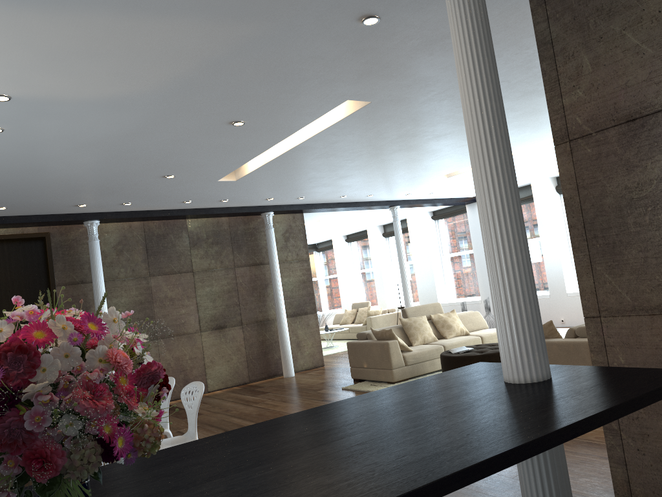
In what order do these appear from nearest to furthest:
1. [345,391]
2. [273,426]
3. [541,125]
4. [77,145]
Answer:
[273,426]
[77,145]
[541,125]
[345,391]

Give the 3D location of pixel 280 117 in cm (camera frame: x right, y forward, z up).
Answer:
(-46, 521, 119)

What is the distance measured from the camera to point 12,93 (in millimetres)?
3876

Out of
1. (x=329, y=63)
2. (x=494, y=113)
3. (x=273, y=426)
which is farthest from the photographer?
(x=329, y=63)

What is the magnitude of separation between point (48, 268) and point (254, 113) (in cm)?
507

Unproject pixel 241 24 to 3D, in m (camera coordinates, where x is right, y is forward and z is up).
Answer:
(-0.53, 3.37, 1.32)

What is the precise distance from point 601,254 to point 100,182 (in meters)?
5.50

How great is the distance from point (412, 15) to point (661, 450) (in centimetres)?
284

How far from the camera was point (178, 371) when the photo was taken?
919 cm

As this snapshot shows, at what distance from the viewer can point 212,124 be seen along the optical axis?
16.9 ft

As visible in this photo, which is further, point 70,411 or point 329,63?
point 329,63

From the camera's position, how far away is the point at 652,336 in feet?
9.75

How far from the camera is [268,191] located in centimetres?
869

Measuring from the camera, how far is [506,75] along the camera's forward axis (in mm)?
4942

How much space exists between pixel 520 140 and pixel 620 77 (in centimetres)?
479

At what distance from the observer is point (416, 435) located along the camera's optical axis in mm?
1642

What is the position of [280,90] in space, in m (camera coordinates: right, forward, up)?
(-0.40, 4.53, 1.25)

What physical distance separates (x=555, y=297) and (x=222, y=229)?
6.70m

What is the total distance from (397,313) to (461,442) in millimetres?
12683

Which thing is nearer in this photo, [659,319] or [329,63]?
[659,319]

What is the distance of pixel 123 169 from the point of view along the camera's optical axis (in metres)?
6.23

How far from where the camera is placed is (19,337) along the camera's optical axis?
128 cm

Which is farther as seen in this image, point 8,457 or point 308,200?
point 308,200
